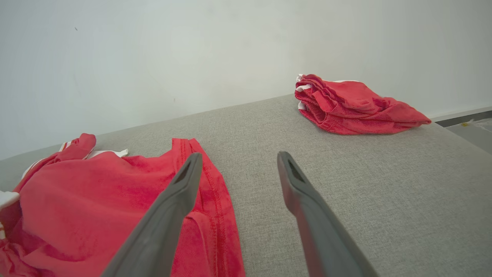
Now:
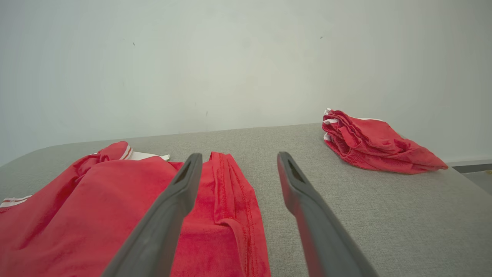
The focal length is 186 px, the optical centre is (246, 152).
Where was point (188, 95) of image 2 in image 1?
[150, 81]
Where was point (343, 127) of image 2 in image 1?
[317, 91]
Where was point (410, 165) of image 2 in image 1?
[391, 124]
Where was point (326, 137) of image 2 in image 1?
[300, 107]
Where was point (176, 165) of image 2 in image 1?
[132, 160]
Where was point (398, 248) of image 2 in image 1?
[387, 218]
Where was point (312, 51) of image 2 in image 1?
[278, 14]
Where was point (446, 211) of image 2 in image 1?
[435, 168]
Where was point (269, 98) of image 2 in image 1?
[239, 73]
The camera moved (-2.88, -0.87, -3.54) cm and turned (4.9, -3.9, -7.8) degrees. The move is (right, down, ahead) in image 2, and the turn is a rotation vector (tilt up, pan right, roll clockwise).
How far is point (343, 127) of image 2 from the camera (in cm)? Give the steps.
In image 1: (317, 91)
Lens distortion: small
Without the rotation = (317, 91) rotated by (-4.9, 3.9, 7.8) degrees = (337, 118)
Shift in y = 118 - 127 = -9 px, too small to triangulate
Depth ≈ 31.6 cm
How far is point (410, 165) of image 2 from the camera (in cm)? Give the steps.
In image 1: (391, 124)
Lens distortion: too large to triangulate
Depth ≈ 27.3 cm
